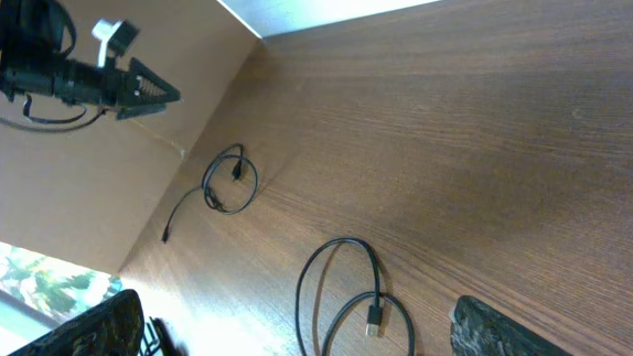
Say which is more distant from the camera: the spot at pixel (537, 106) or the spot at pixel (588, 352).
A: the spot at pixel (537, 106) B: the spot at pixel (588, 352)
A
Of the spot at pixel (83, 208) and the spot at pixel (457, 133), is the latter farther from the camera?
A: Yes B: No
B
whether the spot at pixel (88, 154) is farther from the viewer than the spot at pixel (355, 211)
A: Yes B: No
A
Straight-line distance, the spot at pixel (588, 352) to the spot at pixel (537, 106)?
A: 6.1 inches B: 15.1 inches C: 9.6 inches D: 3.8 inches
C
